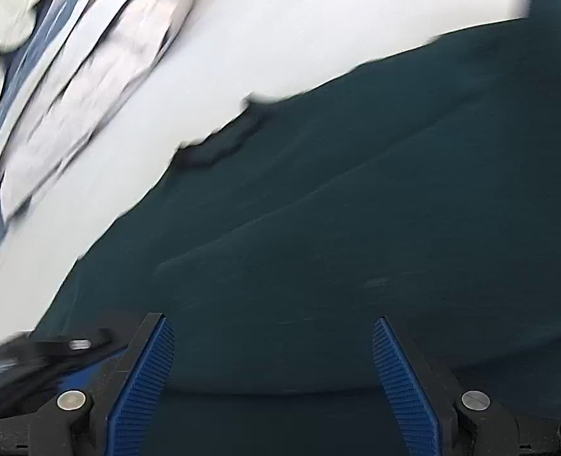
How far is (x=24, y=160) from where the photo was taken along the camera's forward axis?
72.2cm

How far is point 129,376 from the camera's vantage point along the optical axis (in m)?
0.102

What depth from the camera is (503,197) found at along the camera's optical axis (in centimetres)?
18.3

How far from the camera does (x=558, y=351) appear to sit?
0.135 meters

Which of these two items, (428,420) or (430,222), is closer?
(428,420)

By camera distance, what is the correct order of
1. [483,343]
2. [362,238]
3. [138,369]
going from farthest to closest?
[362,238], [483,343], [138,369]

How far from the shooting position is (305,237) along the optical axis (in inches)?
9.67

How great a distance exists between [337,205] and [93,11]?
70.9cm

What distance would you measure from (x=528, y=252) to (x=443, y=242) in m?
0.046

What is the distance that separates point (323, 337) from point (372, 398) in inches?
1.77

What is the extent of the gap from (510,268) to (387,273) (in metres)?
0.065

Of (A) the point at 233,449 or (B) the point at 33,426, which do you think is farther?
(A) the point at 233,449

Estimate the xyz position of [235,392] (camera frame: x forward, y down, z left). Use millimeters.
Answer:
(222, 98, 26)

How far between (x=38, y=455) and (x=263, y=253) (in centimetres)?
20.0

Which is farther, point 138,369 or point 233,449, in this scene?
point 233,449

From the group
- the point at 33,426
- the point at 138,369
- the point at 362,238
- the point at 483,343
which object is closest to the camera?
the point at 33,426

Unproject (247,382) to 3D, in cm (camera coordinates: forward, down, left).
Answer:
(22.0, 8.9, 1.9)

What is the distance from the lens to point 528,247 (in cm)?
16.4

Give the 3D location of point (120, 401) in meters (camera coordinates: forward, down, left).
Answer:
(0.092, 0.046, 0.042)

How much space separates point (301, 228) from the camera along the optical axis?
0.250 m

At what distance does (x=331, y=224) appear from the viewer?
0.239 meters

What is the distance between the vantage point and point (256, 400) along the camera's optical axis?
215 millimetres

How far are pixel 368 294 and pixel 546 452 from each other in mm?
138
